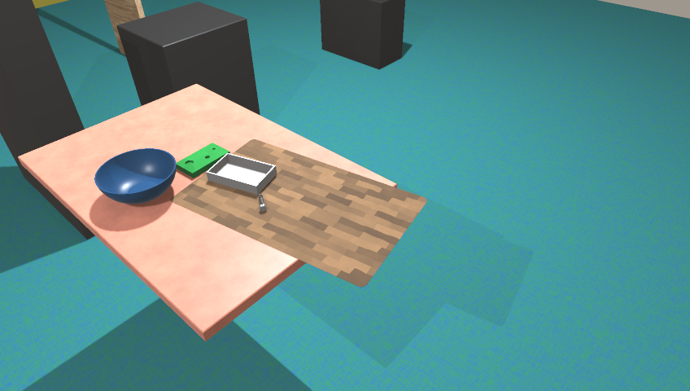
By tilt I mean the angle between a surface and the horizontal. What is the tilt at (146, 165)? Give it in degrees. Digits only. 52
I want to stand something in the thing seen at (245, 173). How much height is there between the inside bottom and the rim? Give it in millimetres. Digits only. 22
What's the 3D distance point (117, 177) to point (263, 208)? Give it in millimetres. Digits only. 384
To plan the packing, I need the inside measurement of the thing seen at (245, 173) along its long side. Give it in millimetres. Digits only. 138
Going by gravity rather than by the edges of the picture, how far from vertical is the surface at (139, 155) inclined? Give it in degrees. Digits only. 16
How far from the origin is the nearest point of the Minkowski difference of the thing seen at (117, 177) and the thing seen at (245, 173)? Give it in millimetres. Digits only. 70
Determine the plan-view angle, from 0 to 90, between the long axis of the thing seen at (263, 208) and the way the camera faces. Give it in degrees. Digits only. 14
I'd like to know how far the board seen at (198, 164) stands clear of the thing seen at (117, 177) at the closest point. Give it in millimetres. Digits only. 34
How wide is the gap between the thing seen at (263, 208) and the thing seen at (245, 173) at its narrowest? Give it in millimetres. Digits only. 15
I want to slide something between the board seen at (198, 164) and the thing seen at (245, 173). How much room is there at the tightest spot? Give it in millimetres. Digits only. 14
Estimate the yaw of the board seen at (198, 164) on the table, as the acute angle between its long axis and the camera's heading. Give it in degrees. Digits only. 38
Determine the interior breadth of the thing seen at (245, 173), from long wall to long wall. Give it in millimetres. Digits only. 84
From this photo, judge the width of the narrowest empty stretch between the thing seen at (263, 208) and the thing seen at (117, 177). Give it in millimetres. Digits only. 203
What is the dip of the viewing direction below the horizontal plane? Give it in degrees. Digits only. 39
